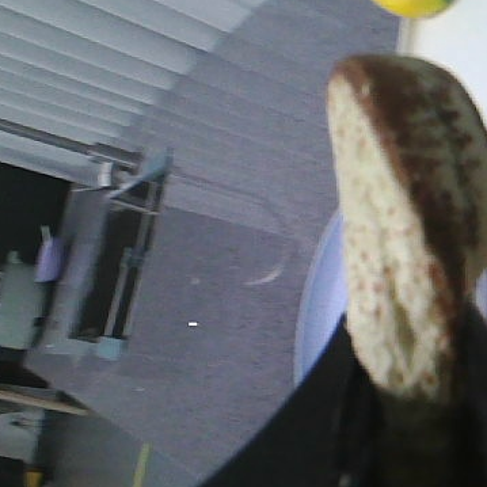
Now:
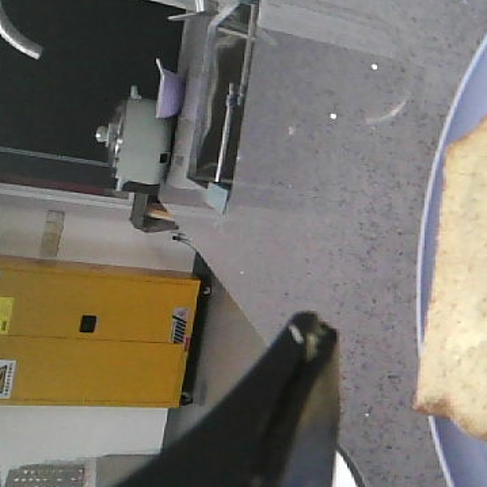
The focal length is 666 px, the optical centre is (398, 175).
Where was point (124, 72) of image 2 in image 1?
[4, 239]
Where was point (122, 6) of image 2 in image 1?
[12, 177]
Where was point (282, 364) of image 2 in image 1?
on the gripper
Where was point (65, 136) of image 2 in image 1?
out of view
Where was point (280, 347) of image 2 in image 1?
on the gripper
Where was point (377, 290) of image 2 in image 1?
[260, 376]
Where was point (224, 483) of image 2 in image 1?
on the gripper
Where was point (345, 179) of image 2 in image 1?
[237, 307]
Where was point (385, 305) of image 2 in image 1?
[265, 384]
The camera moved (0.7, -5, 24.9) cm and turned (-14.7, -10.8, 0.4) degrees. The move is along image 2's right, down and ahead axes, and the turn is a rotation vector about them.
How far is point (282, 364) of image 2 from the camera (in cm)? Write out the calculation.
In image 1: it moves with the camera, so can't triangulate
Depth ≈ 9.3 cm
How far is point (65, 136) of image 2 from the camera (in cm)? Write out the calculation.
In image 1: out of view, so can't triangulate
Depth ≈ 187.1 cm
